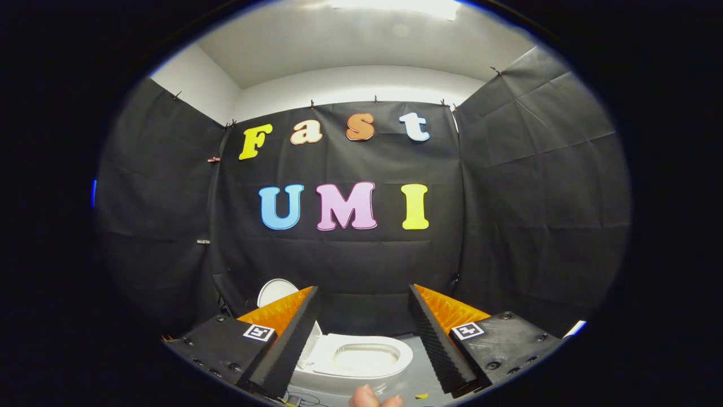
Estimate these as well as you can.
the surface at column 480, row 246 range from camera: 936 mm
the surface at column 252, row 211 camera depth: 1073 mm
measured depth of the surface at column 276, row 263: 1031 mm
